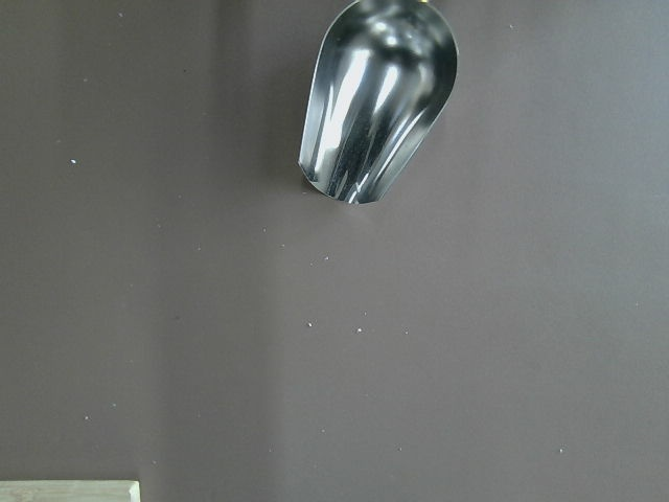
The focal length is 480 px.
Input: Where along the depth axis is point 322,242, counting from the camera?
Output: The depth of point 322,242 is 0.382 m.
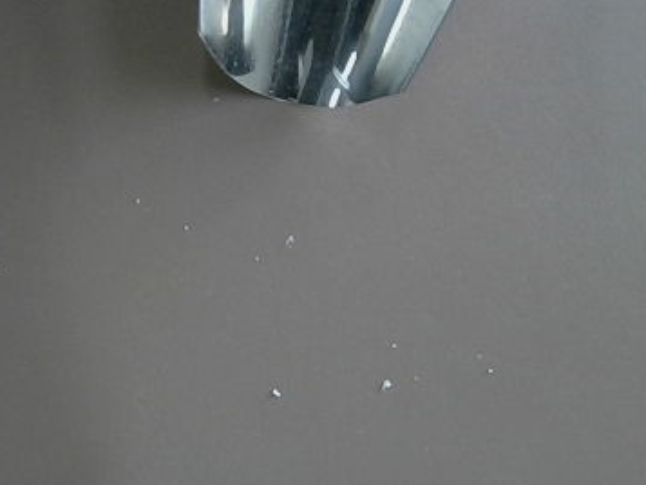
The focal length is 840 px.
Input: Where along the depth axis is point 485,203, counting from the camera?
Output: The depth of point 485,203 is 0.301 m.
